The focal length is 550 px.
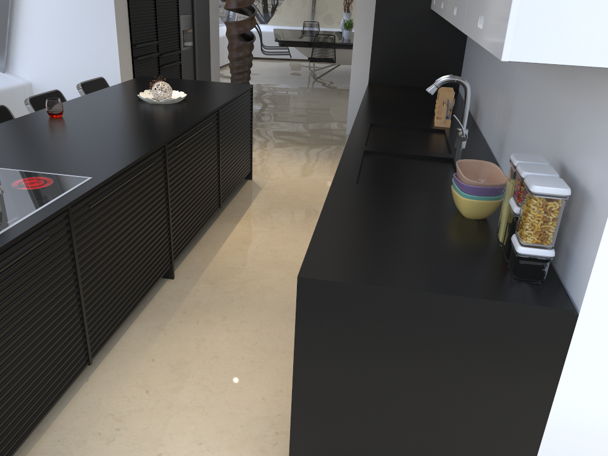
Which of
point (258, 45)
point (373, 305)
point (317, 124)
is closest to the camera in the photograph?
point (373, 305)

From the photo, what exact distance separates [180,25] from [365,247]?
5530 mm

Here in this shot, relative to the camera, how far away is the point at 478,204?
207 centimetres

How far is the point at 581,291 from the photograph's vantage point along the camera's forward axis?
5.12 ft

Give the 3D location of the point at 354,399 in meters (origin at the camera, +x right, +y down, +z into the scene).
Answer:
(0.17, 0.57, 1.81)

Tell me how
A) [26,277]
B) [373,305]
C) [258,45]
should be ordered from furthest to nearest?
[258,45], [26,277], [373,305]

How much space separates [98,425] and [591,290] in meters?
1.88

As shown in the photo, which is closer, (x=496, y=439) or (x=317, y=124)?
(x=496, y=439)

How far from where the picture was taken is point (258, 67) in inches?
453

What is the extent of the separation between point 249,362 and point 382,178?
1085mm

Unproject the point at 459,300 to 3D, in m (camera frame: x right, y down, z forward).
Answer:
(0.46, 0.21, 1.60)

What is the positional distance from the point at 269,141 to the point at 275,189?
158cm

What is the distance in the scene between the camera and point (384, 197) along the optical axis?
2.32 m

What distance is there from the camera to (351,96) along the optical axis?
6.51 metres

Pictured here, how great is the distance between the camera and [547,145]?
2047 millimetres

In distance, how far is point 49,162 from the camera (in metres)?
2.54

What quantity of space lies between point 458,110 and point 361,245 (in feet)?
8.43

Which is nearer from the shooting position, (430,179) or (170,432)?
(170,432)

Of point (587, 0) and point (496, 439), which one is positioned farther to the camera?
point (496, 439)

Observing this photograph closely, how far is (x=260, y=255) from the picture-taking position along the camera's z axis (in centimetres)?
365

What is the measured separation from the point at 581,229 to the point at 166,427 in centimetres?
171

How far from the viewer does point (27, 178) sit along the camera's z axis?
2.33 meters

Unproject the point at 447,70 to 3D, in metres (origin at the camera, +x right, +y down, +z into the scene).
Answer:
(1.28, -1.41, 4.88)
